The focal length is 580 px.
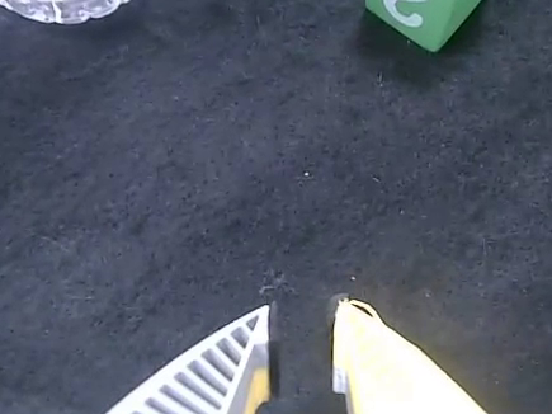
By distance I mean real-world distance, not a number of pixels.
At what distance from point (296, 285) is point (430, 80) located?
0.238 feet

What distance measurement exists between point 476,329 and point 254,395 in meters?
0.07

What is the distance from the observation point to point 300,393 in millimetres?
147

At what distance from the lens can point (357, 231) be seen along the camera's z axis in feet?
0.52

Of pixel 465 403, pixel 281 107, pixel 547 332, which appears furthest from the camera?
pixel 281 107

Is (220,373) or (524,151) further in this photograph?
(524,151)

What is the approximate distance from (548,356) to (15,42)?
0.577 feet

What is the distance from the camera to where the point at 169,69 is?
17.5 centimetres

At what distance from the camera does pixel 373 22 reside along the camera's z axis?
0.581 ft

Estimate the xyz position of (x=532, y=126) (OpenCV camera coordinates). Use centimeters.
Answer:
(7.4, -2.3, 16.6)

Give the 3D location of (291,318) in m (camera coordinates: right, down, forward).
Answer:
(0.004, 0.030, 0.153)

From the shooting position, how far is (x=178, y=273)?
0.16m

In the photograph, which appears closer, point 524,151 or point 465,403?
point 465,403

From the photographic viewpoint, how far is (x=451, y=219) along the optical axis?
159 millimetres

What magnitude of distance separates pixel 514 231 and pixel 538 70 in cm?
5.1

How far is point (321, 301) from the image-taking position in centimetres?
15.4

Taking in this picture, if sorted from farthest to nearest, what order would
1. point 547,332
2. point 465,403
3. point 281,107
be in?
point 281,107, point 547,332, point 465,403

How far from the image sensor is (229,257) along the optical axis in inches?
6.22

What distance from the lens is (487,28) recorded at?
17.5 cm

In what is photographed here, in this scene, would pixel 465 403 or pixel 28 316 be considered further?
pixel 28 316

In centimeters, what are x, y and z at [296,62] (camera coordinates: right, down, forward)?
(0.6, -4.3, 17.4)

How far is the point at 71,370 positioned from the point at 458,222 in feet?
0.36

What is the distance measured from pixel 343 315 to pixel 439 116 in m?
0.07
